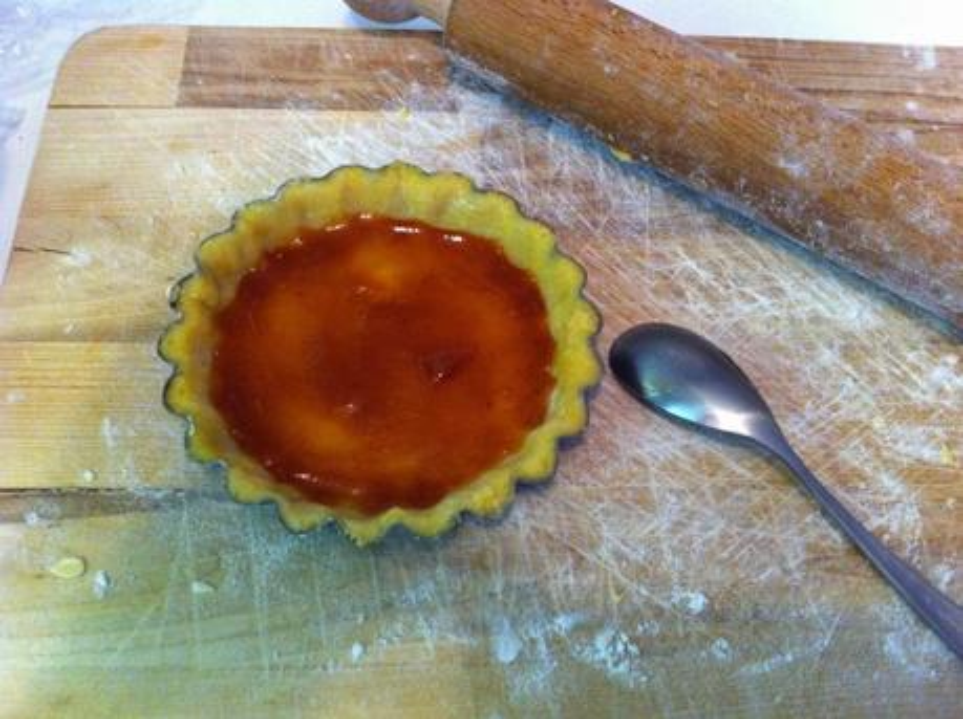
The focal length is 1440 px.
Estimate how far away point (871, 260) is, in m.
0.421
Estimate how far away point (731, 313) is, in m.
0.425
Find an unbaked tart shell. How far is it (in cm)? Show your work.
Pixel: (403, 206)
Edge pixels: (160, 340), (596, 328)
Span in the image = sqrt((596 - 160)^2 + (340 - 328)^2) = 436 px
Real span ≈ 12.1 cm
Depth = focal length * real span / span in the image = 1440 * 12.1 / 436 = 40.0 cm
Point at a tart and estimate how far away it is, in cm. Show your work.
Pixel: (382, 353)
Edge pixels: (164, 357), (592, 336)
Span in the image = sqrt((592 - 164)^2 + (357 - 336)^2) = 429 px
Real span ≈ 11.7 cm
Depth = focal length * real span / span in the image = 1440 * 11.7 / 429 = 39.3 cm
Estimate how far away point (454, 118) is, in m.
0.456
